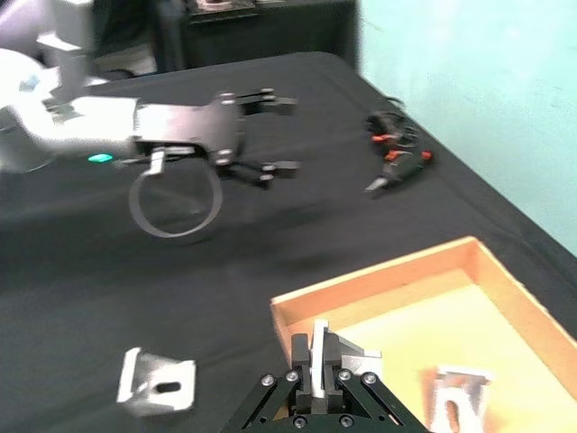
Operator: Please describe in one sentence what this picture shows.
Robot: A gripper holds a metal piece at the edge of an open, light orange box containing another metal bracket, while a further bracket, a robotic arm and a dark tool-like object with red parts are visible on a black-covered table beside a pale turquoise wall.
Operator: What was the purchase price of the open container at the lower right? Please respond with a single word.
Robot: Unknown.
Operator: Point 178,60 is how far from the camera in centimetres? Return JSON.
Robot: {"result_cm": 97.3}
Operator: When you look at this photo, can you tell me which of the two, the angle iron located at 320,348 or point 260,80, is positioned farther away from the camera that took it? Return JSON.
Robot: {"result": "point 260,80"}
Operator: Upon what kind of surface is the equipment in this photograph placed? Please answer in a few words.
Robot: A table covered in black cloth.
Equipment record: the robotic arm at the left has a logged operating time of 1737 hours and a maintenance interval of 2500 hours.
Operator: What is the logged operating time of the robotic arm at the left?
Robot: The logged operating time of the robotic arm is 1737 hours.
Operator: Work out how far point 105,240 is from the camera's viewpoint. (in centimetres) Return JSON.
Robot: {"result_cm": 38.2}
Operator: What depth does the camera see point 327,305 at in centimetres? Return JSON.
Robot: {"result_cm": 31.6}
